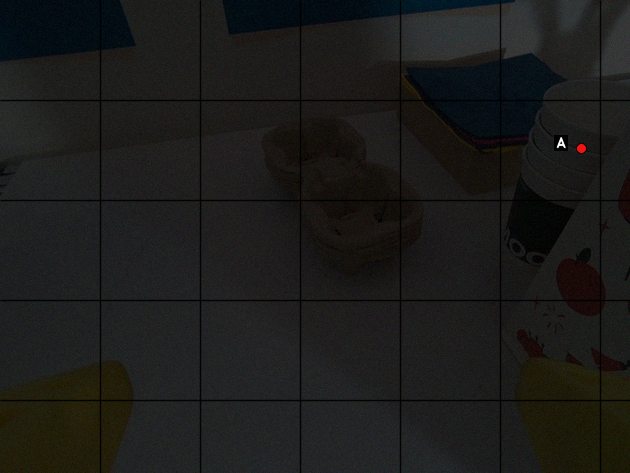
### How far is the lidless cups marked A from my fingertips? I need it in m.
0.271 m.

